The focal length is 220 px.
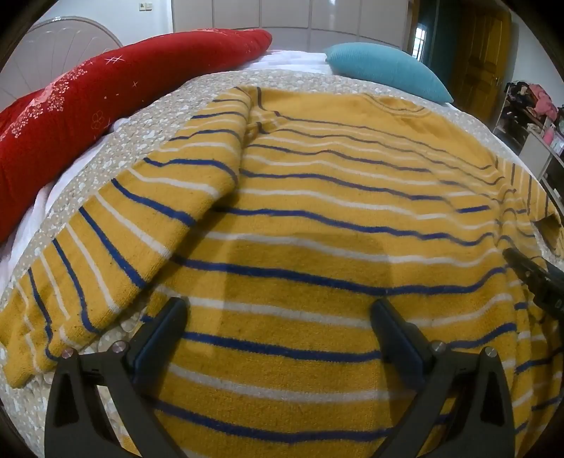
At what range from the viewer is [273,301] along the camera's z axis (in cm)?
10.3

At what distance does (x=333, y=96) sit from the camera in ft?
0.92

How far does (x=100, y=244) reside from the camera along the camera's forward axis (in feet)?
0.37

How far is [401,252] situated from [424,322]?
45mm

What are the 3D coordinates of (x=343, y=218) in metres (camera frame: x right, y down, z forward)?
(0.041, -0.011, 0.136)

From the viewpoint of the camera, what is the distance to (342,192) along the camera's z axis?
15.3 centimetres

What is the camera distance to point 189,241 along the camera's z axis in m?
0.13

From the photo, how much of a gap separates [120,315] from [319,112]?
0.993 ft

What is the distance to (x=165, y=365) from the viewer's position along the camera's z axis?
0.07m

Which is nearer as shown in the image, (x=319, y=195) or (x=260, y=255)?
(x=260, y=255)

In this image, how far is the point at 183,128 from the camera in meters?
0.21

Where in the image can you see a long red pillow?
(88, 102)

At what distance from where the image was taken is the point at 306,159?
0.18 m

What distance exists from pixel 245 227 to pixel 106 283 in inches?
3.73

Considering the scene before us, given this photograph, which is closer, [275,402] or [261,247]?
[275,402]

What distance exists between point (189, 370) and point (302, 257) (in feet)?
0.27

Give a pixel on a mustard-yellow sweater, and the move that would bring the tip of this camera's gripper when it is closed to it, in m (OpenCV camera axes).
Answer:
[317,197], offset (0.026, -0.061, 0.016)

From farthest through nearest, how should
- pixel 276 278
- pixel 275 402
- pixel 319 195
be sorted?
pixel 319 195
pixel 276 278
pixel 275 402

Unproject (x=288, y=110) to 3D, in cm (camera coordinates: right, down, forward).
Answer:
(1.1, -16.8, 25.5)
